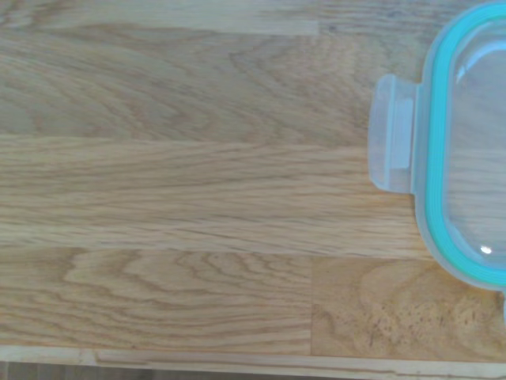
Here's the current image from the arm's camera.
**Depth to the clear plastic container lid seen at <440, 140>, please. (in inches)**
8.1

